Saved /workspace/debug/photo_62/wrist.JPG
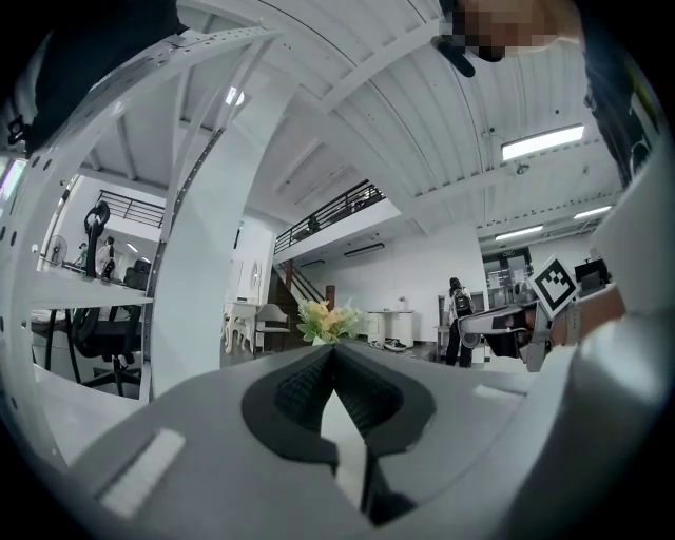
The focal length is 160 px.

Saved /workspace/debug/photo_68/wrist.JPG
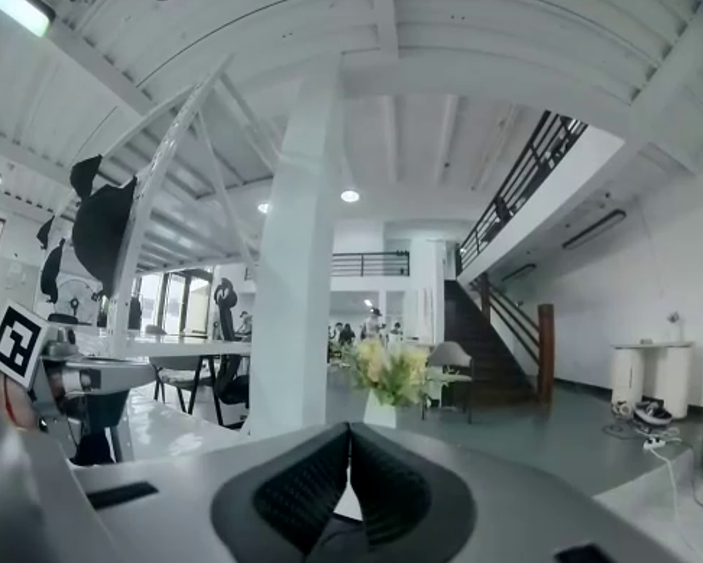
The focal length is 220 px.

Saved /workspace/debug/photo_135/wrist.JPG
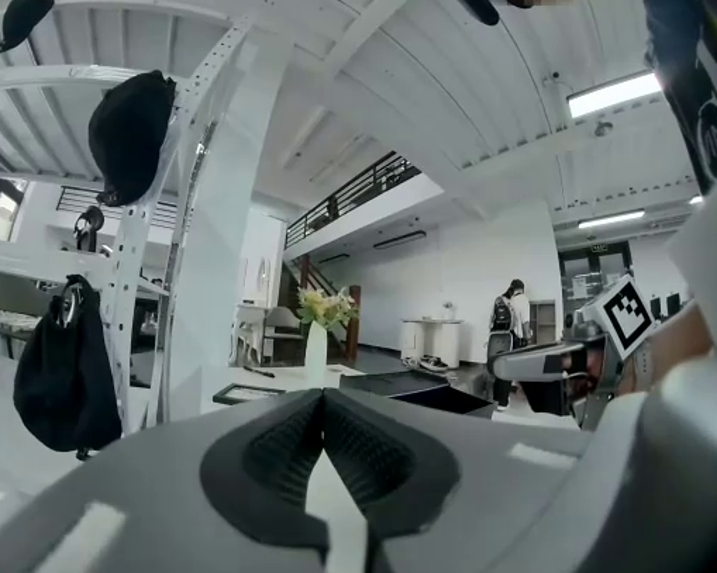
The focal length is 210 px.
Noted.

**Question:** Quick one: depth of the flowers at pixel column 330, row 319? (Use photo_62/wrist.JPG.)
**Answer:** About 1.5 feet from the camera.

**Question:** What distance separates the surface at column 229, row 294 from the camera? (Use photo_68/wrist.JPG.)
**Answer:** It's 4.6 feet away.

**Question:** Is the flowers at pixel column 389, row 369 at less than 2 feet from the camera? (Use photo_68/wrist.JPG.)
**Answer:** yep

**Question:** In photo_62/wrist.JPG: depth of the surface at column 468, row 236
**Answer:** Depth: 8.9 feet.

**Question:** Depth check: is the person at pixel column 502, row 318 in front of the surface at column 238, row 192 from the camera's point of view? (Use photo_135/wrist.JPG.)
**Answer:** nope

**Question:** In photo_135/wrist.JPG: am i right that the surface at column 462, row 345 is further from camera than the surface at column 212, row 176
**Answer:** yep

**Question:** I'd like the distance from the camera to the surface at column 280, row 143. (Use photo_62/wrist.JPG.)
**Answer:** I'd estimate 13.8 feet.

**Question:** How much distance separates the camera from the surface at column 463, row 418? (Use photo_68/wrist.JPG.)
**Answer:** About 5.9 feet from the camera.

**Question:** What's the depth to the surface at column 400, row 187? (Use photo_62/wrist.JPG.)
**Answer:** About 7.1 feet.

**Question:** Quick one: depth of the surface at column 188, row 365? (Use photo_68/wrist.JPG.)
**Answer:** 3.6 feet or so.

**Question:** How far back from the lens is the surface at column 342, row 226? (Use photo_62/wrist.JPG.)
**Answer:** Maybe 11.7 feet.

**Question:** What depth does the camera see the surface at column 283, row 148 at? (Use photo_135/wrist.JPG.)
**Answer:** 17.7 feet from the camera.

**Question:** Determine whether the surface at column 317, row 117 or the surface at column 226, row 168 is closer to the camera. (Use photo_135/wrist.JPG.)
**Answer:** The surface at column 226, row 168 is nearer.

